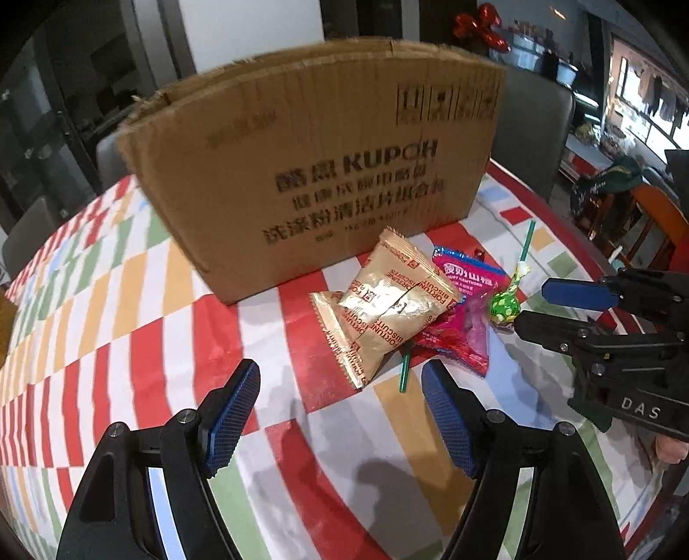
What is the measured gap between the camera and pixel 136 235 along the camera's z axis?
0.894 feet

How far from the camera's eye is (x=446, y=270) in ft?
0.548

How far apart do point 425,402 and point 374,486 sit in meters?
0.059

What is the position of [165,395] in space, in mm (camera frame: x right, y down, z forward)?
(-133, 84, 153)

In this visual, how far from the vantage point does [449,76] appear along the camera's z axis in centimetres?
10.9

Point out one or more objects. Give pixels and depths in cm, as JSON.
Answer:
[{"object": "gold foil biscuit packet", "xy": [378, 306], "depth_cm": 14.5}, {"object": "pink hawthorn candy packet", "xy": [461, 319], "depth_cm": 14.7}]

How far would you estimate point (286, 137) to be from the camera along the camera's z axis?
4.45 inches

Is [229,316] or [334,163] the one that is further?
[229,316]

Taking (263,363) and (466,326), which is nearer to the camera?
(466,326)

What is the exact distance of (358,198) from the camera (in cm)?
16.3

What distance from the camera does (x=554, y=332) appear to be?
0.105 meters

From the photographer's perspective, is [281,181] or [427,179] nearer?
[281,181]

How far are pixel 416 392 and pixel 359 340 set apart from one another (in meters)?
0.049

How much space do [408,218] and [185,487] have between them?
20.6 cm

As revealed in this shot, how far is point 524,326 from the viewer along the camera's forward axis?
127 mm

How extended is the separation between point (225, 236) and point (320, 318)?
80mm

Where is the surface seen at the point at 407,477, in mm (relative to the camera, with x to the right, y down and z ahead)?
(36, 111, 119)

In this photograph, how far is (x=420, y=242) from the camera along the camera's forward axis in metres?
0.218
